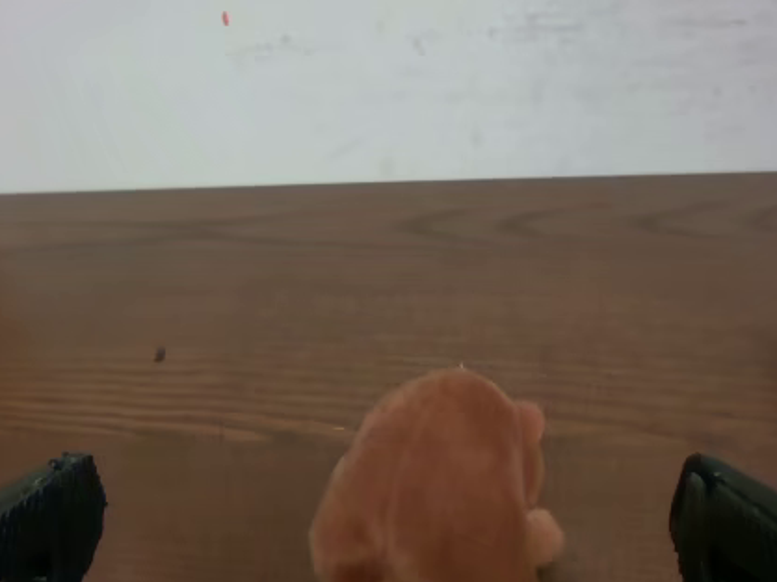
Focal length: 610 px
Relative to where the jaws point in the wrist view, the brown plush toy at (x=434, y=534) is 9 cm down.
The left-right offset of the brown plush toy at (x=434, y=534) with respect to the end effector is 2 cm to the right.
The brown plush toy at (x=434, y=534) sits 20 cm from the camera.
